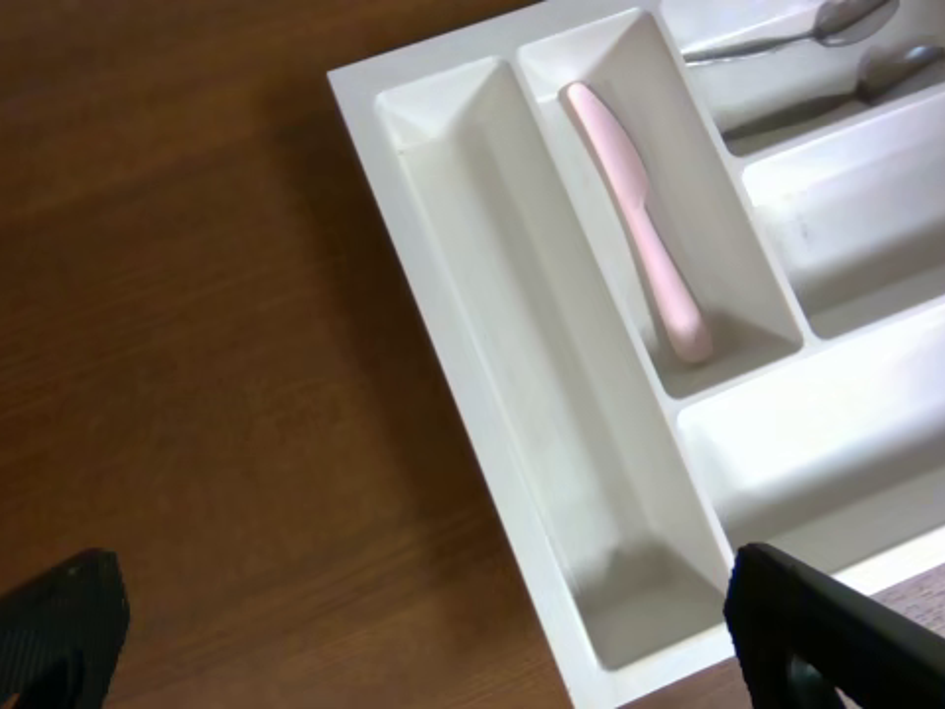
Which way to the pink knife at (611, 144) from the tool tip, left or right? right
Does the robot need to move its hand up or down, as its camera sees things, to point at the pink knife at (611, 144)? up
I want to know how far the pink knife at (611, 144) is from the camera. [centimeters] 37.1 centimetres
